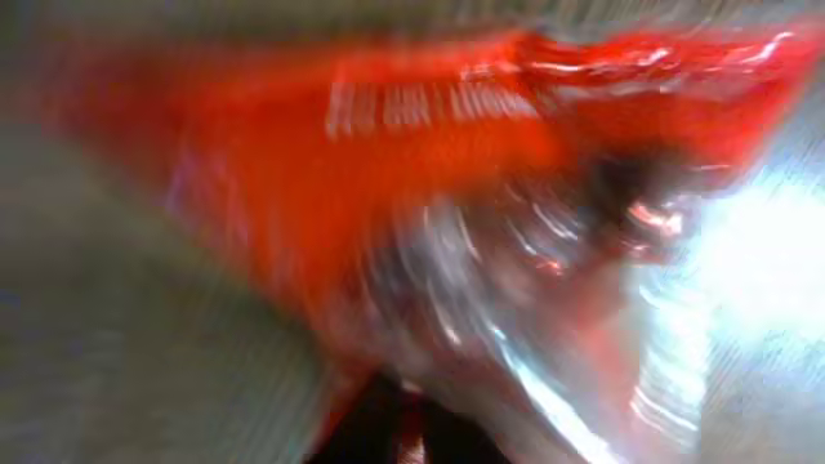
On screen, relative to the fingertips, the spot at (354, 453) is lower.
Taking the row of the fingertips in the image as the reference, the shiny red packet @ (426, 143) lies above it.
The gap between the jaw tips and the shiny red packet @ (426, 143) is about 5.8 cm.
